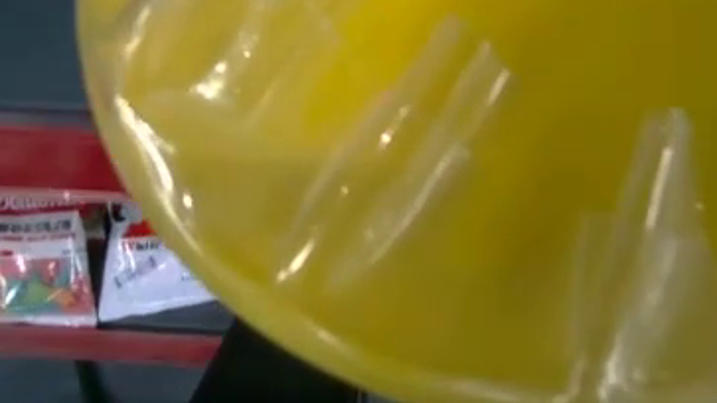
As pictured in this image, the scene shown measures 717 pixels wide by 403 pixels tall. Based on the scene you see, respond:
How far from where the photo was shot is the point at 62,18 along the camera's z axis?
1.107ft

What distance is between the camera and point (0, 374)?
3.682 feet

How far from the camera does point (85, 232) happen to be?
73.0 centimetres

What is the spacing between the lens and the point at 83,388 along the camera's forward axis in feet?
3.568

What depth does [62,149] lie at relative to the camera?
31.5 cm

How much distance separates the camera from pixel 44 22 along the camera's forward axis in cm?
33.8

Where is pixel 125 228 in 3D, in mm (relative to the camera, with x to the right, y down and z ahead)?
(-243, 26, 717)

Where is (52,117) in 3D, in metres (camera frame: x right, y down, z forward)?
(-0.139, -0.039, 0.310)

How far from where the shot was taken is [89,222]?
2.400 feet

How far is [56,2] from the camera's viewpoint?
34.4 centimetres

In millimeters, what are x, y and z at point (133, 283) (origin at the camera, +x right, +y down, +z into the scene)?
(-232, 84, 712)

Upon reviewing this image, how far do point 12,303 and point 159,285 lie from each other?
155mm

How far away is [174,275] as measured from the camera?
710 mm
